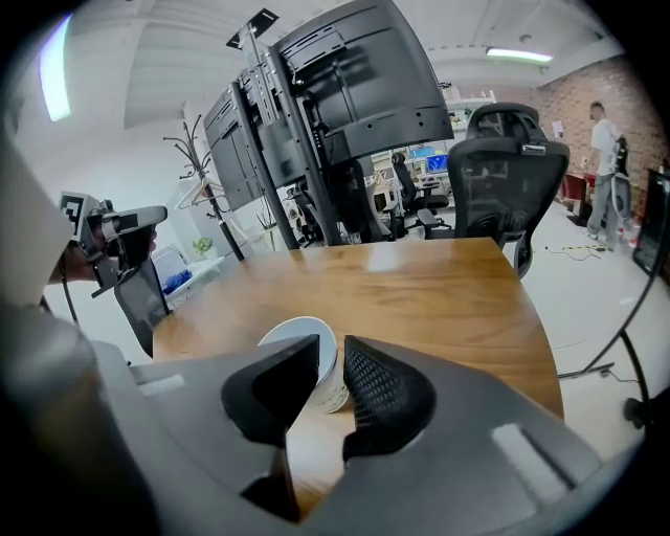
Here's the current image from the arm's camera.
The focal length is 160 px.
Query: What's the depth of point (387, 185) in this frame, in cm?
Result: 182.0
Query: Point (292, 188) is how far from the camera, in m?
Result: 2.155
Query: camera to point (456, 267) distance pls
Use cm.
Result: 24.5
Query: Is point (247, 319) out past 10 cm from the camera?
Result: Yep.
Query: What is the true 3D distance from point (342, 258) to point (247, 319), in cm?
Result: 27.4
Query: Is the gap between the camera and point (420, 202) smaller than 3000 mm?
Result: Yep.
